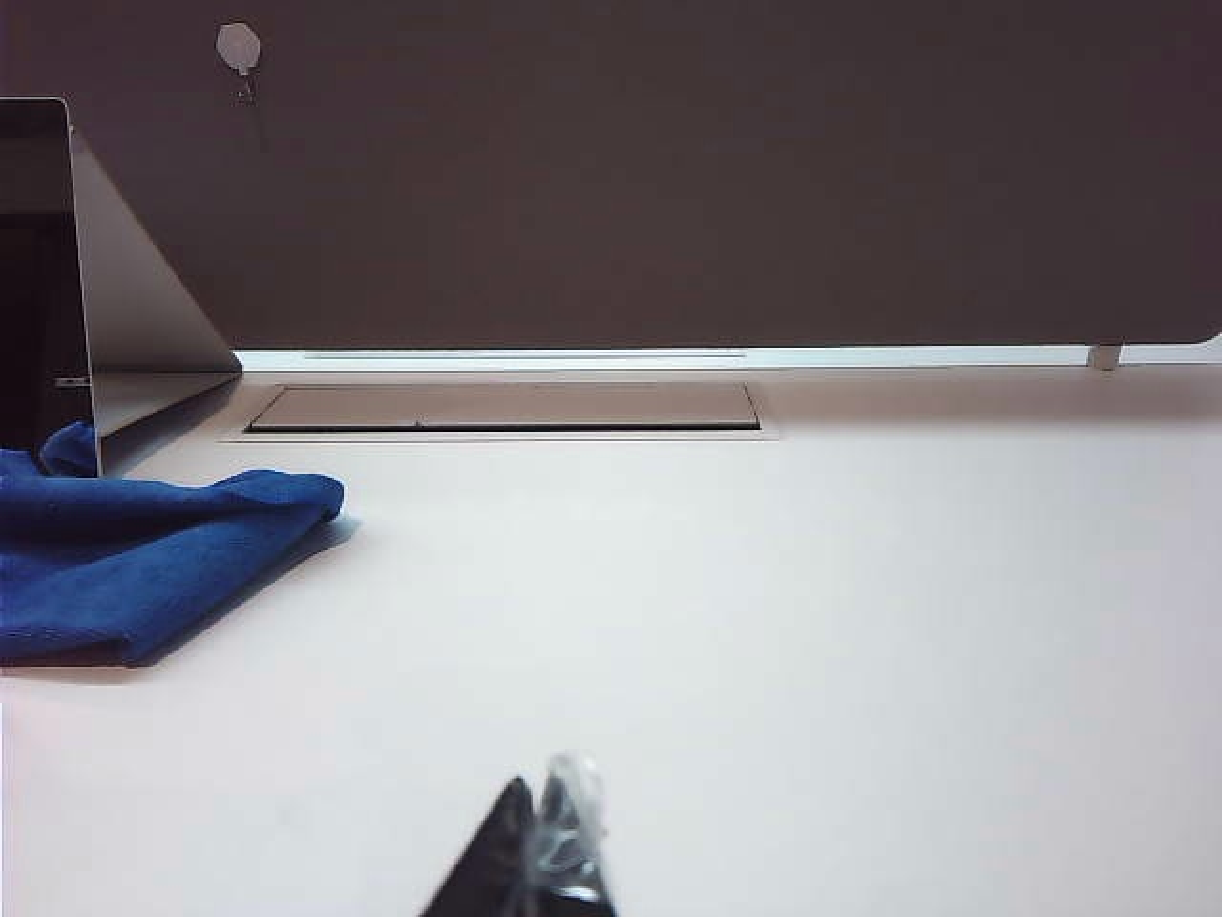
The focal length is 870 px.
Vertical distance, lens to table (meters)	0.243
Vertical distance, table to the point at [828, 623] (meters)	0.000
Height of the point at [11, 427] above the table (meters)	0.033
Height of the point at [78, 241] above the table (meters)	0.143
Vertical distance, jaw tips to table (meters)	0.170
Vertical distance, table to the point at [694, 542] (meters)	0.000
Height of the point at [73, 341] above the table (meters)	0.084
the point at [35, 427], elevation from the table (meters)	0.033
